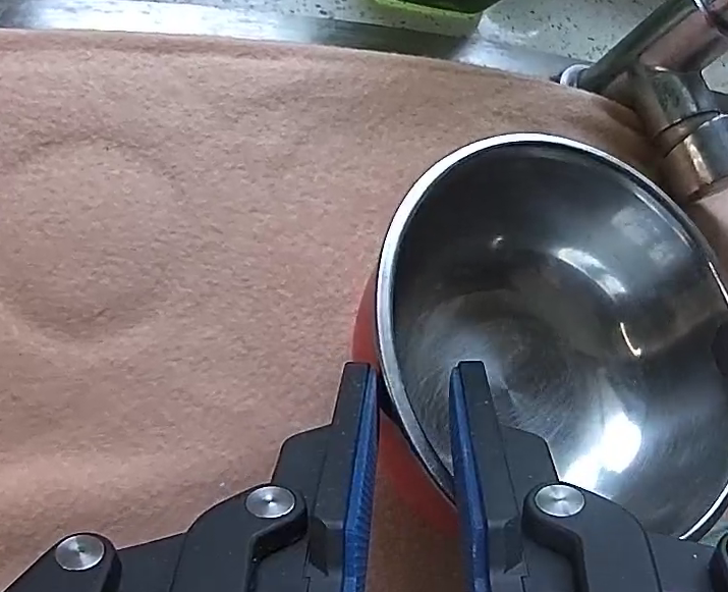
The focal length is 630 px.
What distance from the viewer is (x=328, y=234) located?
0.21 meters

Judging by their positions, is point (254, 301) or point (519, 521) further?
point (254, 301)

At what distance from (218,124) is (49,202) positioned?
63 mm

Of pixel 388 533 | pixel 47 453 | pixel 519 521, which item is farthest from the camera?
pixel 388 533

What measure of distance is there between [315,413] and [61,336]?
7.9 centimetres

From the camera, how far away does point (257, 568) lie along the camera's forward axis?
0.07 metres

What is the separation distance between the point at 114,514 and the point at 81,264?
0.07 metres

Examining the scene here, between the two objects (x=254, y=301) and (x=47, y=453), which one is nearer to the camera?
(x=47, y=453)

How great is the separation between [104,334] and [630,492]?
0.16 metres

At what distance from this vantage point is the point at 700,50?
23.0 centimetres

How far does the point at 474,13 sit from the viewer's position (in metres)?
0.30

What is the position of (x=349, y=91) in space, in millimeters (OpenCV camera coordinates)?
(-6, -76, 224)

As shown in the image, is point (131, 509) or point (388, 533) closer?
point (131, 509)

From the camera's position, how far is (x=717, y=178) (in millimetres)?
234

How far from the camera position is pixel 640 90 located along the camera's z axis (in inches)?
10.09

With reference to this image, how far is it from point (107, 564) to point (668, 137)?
26.5 centimetres

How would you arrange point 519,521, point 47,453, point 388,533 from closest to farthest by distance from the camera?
point 519,521 < point 47,453 < point 388,533

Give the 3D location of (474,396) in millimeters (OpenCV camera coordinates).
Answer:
(19, 18, 109)

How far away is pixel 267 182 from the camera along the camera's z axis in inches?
8.01

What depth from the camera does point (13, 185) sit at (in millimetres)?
174

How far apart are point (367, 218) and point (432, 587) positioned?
12.5 centimetres

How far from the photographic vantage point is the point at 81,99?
188 millimetres

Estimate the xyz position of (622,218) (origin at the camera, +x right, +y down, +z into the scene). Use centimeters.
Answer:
(7.6, -2.2, 17.3)
